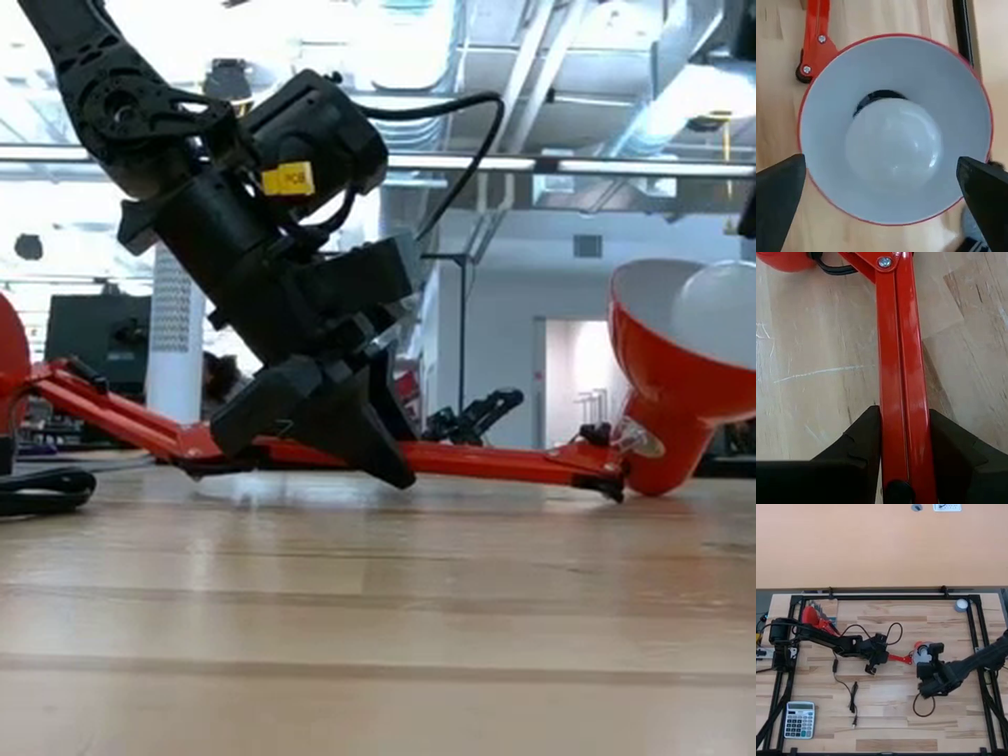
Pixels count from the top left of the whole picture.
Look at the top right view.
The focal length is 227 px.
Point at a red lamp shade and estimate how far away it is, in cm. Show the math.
Location: (826, 111)
Endpoints: (801, 106), (993, 128)
Size in pixels = √((993 − 801)² + (128 − 106)²) = 193 px
Physical size ≈ 12.6 cm
Depth = focal length × physical size / size in pixels = 227 × 12.6 / 193 = 14.8 cm
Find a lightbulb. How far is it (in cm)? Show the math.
Location: (895, 143)
Endpoints: (873, 186), (914, 103)
Size in pixels = √((914 − 873)² + (186 − 103)²) = 93 px
Physical size ≈ 6.4 cm
Depth = focal length × physical size / size in pixels = 227 × 6.4 / 93 = 15.6 cm
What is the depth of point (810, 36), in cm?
20.3
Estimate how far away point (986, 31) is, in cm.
53.7
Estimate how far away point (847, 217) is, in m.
0.250
